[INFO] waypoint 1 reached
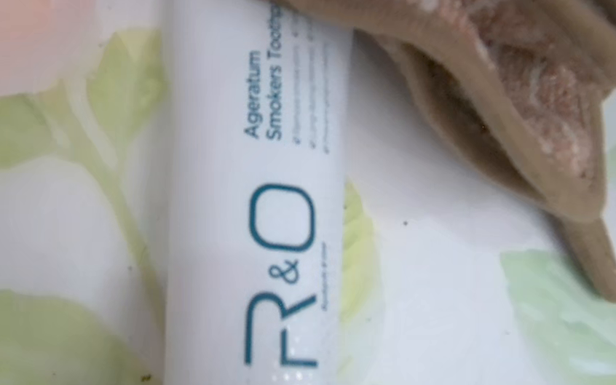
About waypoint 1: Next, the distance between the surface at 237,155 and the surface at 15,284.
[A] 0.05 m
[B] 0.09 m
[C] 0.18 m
A
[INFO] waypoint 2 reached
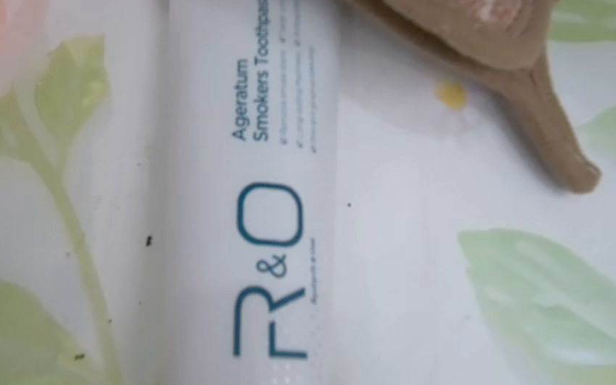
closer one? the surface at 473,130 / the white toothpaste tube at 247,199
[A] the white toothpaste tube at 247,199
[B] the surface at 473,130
A
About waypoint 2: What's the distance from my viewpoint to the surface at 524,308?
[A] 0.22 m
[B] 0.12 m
B
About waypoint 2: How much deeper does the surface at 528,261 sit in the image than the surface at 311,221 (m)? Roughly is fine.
0.02 m
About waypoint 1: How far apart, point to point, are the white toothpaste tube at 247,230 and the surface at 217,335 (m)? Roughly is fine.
0.02 m
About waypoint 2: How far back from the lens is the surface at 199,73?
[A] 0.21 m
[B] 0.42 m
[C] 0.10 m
C
